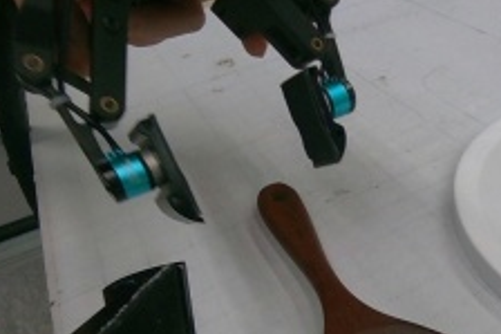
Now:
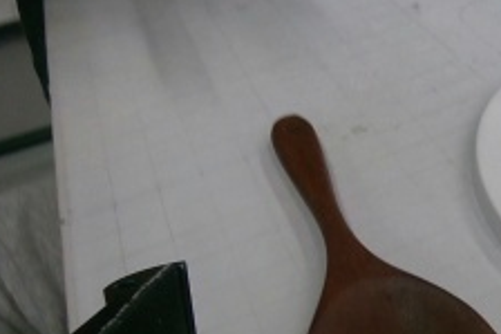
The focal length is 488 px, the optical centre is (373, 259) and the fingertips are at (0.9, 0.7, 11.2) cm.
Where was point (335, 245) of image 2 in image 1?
[330, 300]
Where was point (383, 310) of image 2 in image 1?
out of view
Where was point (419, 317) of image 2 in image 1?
out of view
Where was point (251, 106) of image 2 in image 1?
[235, 179]
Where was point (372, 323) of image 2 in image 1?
out of view
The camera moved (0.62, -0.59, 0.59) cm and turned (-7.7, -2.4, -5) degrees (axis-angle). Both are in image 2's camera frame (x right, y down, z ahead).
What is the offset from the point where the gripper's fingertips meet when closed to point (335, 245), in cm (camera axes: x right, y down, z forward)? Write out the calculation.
In image 1: (330, 300)
Lens distortion: small
Corrected for the turn = (330, 300) rotated by (7.7, 2.4, 5) degrees = (350, 231)
Shift in x = 350 - 335 = 15 px
Pixels from centre = 350 - 373 = -23 px
Depth = (focal length * move right - pixels from centre * move ahead) / shift = (488 * 0.62 - (-23) * 0.59) / 15 = (302.56 - (-13.57)) / 15 = 316.13 / 15 = 21.1 cm
Right of the camera = (x - centre x) * depth / focal length = (335 - 373) * 21.1 / 488 = -1.6 cm
Down from the camera = (y - centre y) * depth / focal length = (245 - 259) * 21.1 / 488 = -0.6 cm
From the fingertips = (right, down, depth) - fingertips = (-1.6, -0.6, 21.1) - (0.9, 0.7, 11.2) = (-2.5, -1.3, 9.9) cm
Would closing now pinch that exact spot? no
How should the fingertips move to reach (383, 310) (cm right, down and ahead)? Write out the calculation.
In image 1: out of view, so can't triangulate
Estimated depth ≈ 18.4 cm
Right of the camera = (x - centre x) * depth / focal length = (383 - 373) * 18.4 / 488 = 0.4 cm
Down from the camera = (y - centre y) * depth / focal length = (310 - 259) * 18.4 / 488 = 1.9 cm
From the fingertips = (right, down, depth) - fingertips = (0.4, 1.9, 18.4) - (0.9, 0.7, 11.2) = (-0.5, 1.2, 7.2) cm
Would closing now pinch that exact spot? no
